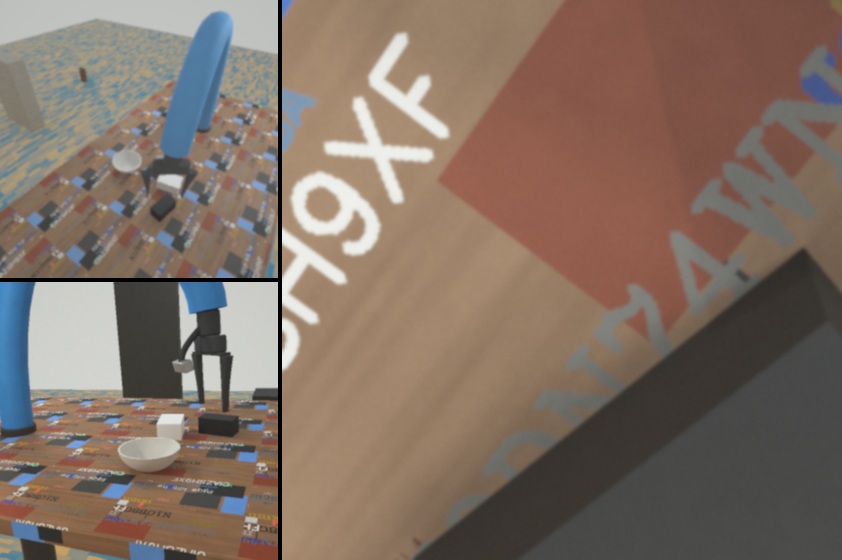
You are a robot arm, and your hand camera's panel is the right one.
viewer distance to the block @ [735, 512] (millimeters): 116
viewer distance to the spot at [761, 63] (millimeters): 139
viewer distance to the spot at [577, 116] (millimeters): 145
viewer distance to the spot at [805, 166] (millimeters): 142
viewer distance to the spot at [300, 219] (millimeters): 155
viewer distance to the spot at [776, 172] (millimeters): 143
